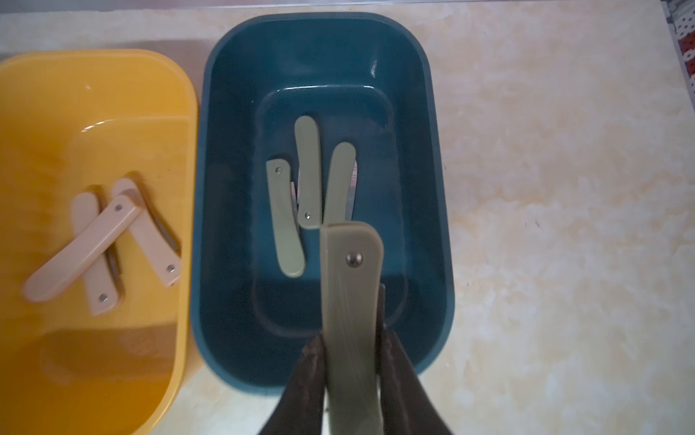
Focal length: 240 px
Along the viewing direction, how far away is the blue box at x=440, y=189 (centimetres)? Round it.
Approximately 17 cm.
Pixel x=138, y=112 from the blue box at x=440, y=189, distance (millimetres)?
Approximately 278 mm.
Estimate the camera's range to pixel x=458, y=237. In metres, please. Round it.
Approximately 0.23 m.
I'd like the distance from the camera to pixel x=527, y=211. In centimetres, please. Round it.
Approximately 23 cm.
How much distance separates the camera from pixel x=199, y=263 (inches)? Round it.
Approximately 6 in.
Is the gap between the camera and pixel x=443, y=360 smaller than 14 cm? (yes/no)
No.
